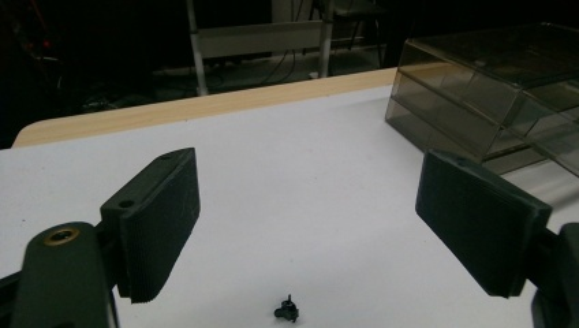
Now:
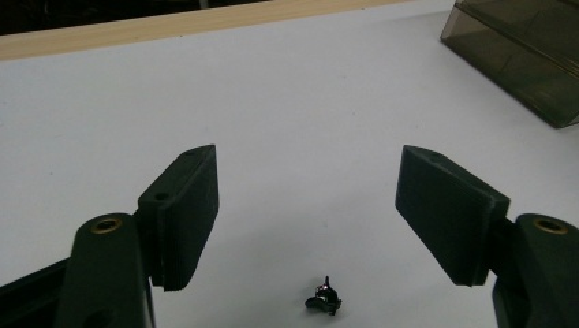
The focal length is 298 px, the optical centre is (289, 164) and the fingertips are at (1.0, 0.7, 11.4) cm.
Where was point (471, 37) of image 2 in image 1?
[405, 119]
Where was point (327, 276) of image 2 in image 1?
[289, 294]
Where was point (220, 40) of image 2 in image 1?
[215, 123]
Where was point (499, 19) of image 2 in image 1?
[419, 107]
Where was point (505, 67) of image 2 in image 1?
[429, 141]
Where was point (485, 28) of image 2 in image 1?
[411, 113]
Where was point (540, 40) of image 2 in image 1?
[445, 124]
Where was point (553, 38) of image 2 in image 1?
[452, 123]
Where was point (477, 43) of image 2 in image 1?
[410, 122]
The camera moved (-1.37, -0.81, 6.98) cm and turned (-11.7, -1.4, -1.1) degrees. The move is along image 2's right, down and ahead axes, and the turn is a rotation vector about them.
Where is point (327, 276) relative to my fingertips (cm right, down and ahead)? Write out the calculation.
Same point in image 1: (289, 294)
Lens distortion: small
With the camera's turn undone = (289, 294) rotated by (11.7, 1.4, 1.1) degrees = (294, 227)
Shift in y = 227 - 276 = -49 px
Pixels from centre = 227 - 164 = 63 px
Depth = (focal length × move down - pixels from centre × move ahead) / shift = (298 × (-0.81) - 63 × 6.98) / (-49) = (-241.38 - 439.74) / (-49) = -681.12 / (-49) = 13.9 cm
Right of the camera = (x - centre x) × depth / focal length = (327 - 289) × 13.9 / 298 = 1.8 cm
Down from the camera = (y - centre y) × depth / focal length = (276 - 164) × 13.9 / 298 = 5.2 cm
From the fingertips = (right, down, depth) - fingertips = (1.8, 5.2, 13.9) - (1.0, 0.7, 11.4) = (0.8, 4.5, 2.5) cm
Between the fingers? no
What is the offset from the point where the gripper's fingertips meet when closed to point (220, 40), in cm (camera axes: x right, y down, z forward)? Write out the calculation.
Same point in image 1: (215, 123)
Lens distortion: small, but the parallax is too slight for a reliable depth
Depth ≈ 28.6 cm
Right of the camera = (x - centre x) × depth / focal length = (220 - 289) × 28.6 / 298 = -6.6 cm
Down from the camera = (y - centre y) × depth / focal length = (40 - 164) × 28.6 / 298 = -11.9 cm
From the fingertips = (right, down, depth) - fingertips = (-6.6, -11.9, 28.6) - (1.0, 0.7, 11.4) = (-7.6, -12.6, 17.2) cm
Between the fingers? no
